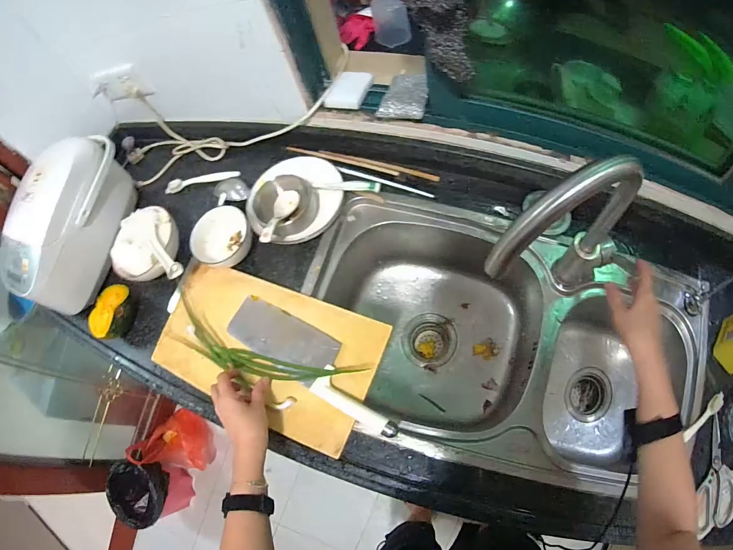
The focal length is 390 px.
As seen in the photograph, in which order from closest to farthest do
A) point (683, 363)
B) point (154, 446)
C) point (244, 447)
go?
point (244, 447) → point (683, 363) → point (154, 446)

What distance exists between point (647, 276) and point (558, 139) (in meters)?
0.255

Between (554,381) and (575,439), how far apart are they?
0.124 metres

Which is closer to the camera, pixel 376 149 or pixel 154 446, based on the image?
pixel 376 149

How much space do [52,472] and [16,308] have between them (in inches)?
29.35

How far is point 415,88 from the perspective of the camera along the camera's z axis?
0.581 meters

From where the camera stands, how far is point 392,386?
713 mm

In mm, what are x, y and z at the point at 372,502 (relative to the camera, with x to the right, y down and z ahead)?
(35, 758, 1127)

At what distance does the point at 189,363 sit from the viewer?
574mm

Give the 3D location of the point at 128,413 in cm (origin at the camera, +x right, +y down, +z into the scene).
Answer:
(-81.4, 48.0, 108.1)

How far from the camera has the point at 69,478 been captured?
100.5cm

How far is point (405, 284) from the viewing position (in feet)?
2.528

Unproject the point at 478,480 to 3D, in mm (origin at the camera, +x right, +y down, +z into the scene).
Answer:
(161, 283, 468)

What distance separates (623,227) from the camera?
557 mm

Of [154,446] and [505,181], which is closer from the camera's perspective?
[505,181]

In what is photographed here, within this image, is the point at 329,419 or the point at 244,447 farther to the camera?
the point at 329,419

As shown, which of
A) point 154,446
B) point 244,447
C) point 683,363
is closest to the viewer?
point 244,447

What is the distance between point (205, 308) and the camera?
0.604 m

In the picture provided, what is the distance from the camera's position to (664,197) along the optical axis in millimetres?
511

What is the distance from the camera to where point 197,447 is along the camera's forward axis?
111.4 cm

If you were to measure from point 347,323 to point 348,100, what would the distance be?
0.371m

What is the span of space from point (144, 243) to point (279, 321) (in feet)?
0.925

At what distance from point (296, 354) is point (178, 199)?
44.0 centimetres
